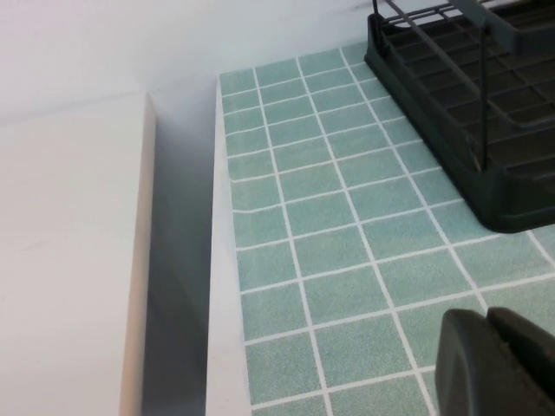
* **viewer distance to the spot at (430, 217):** 360 millimetres
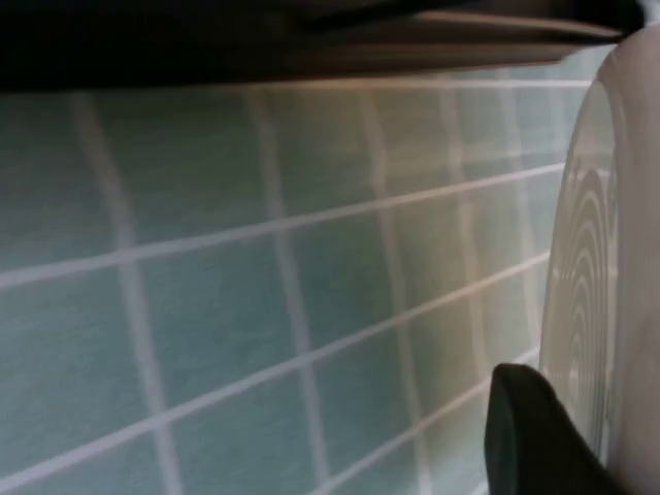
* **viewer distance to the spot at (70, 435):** 157 millimetres
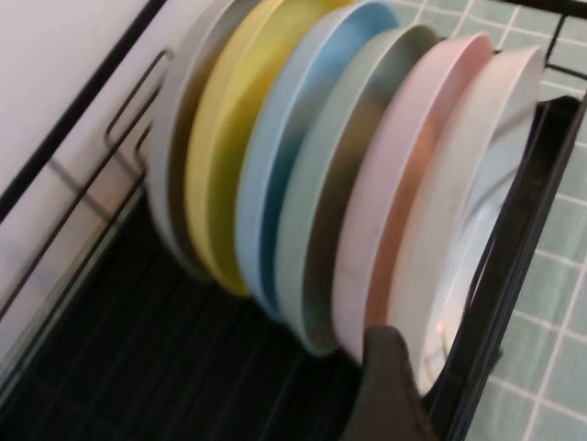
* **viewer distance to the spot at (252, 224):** 267 millimetres
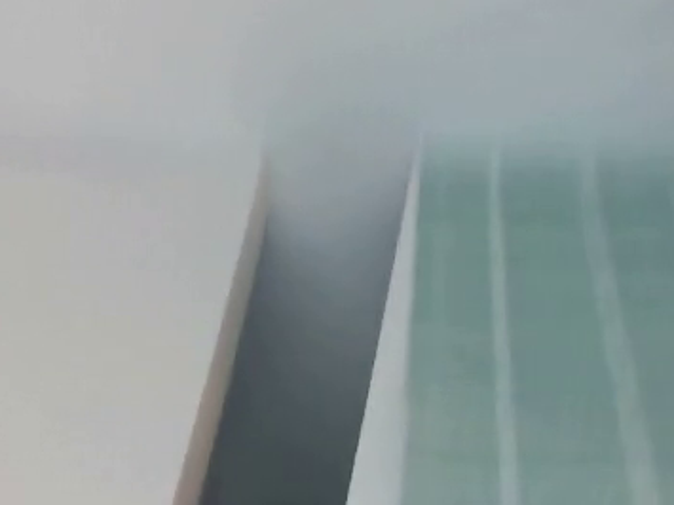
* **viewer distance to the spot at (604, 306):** 502 millimetres
